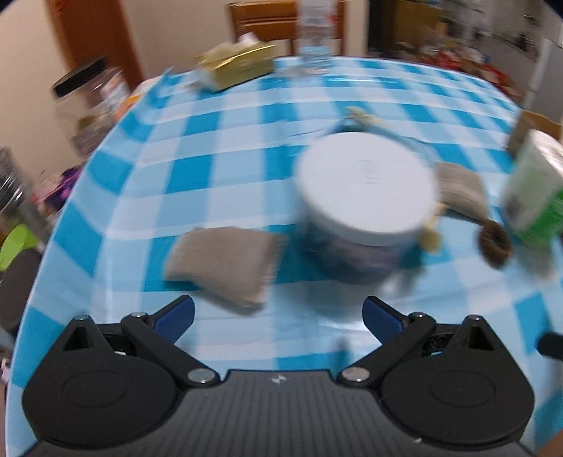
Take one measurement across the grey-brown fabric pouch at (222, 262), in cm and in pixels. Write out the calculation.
Actual size ≈ 5.5 cm
Opposite edges: (214, 294), (232, 226)
Apparent size = √((232 − 214)² + (294 − 226)²) = 70 px
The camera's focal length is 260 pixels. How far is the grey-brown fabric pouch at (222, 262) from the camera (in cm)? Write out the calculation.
Distance = focal length × actual size ÷ apparent size = 260 × 5.5 ÷ 70 = 20.4 cm
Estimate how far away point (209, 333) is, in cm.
18.0
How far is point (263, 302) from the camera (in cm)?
19.2
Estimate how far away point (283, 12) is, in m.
0.627
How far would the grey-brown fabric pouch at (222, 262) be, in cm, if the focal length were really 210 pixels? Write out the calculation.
Distance = focal length × actual size ÷ apparent size = 210 × 5.5 ÷ 70 = 16.5 cm
